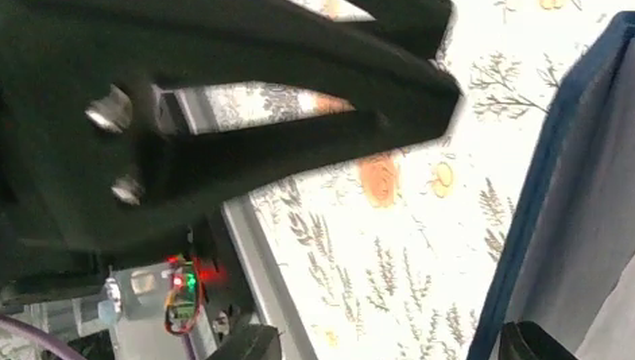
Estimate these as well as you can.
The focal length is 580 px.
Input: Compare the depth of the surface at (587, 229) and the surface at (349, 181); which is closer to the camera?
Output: surface at (587, 229)
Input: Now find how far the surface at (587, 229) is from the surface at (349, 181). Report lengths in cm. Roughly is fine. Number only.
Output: 13
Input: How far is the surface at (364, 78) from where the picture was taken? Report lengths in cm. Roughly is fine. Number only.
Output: 10
